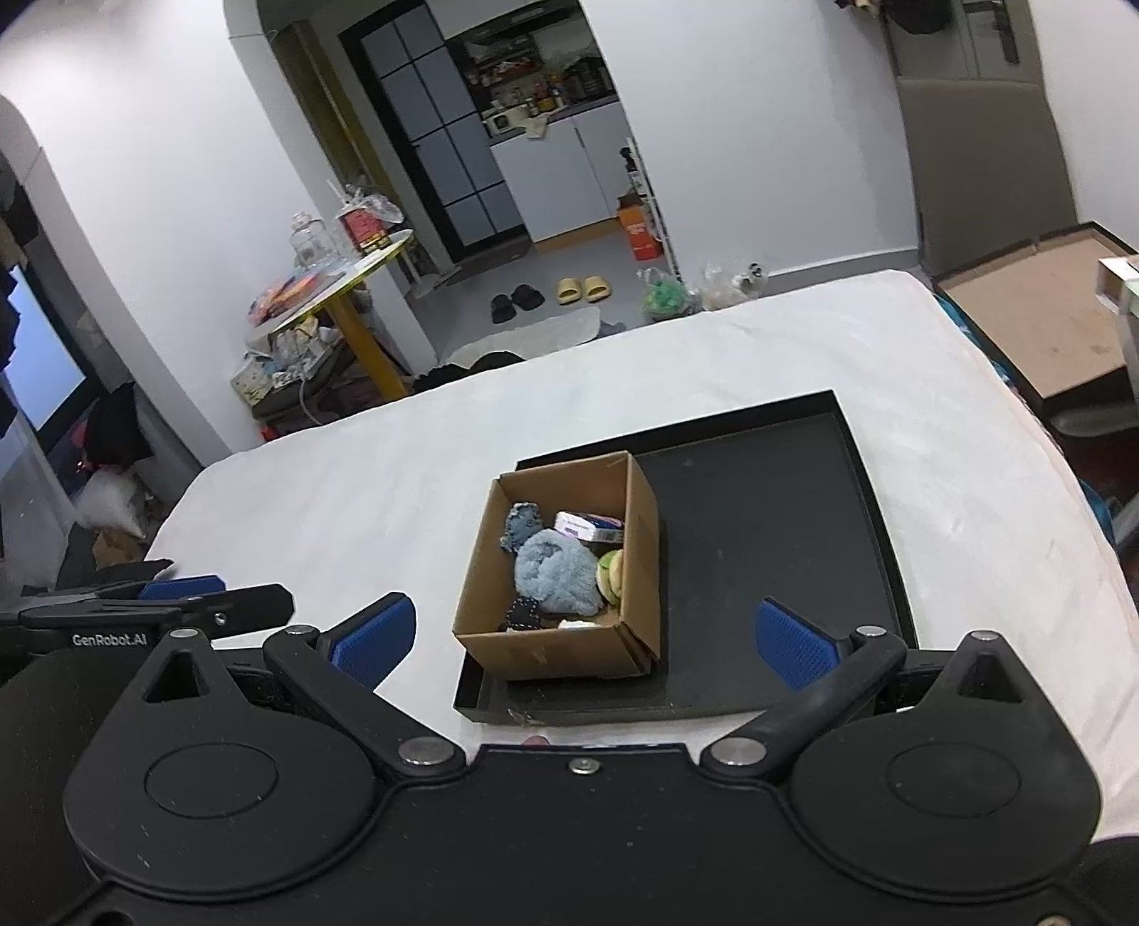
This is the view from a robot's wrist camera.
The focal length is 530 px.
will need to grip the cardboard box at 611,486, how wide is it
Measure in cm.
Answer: 17.6
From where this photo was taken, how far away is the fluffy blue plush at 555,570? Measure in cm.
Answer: 48.0
